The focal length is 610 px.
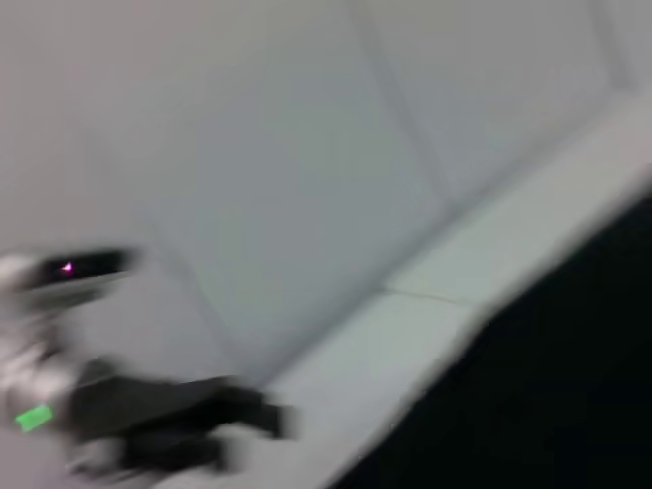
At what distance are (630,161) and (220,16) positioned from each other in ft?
1.925

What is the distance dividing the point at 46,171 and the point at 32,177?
1.6 centimetres

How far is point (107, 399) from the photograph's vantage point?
18.25 inches

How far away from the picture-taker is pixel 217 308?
0.815m

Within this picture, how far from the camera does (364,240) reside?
0.891 m

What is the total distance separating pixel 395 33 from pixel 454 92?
12.6 centimetres

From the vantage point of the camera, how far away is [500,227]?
898 mm

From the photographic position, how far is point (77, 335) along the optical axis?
2.438 feet

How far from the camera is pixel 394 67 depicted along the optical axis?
867 millimetres

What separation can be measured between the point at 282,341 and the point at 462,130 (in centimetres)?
40.9

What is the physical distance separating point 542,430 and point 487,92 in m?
0.588

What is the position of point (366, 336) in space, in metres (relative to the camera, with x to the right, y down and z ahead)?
(0.044, 0.119, 0.808)

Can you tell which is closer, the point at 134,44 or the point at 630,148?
the point at 134,44

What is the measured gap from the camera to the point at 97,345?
2.482ft

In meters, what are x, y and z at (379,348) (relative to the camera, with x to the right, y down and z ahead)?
(0.058, 0.127, 0.757)

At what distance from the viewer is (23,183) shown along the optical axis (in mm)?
701

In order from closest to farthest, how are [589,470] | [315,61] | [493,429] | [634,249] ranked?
[589,470] → [493,429] → [634,249] → [315,61]

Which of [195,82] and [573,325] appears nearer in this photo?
[573,325]

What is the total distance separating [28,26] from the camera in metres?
0.684

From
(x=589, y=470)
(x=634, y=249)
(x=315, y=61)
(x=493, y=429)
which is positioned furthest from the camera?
(x=315, y=61)

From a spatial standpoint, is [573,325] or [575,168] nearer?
[573,325]

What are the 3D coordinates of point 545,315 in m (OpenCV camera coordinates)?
(0.216, 0.070, 0.629)

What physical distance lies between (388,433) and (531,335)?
6.64 inches
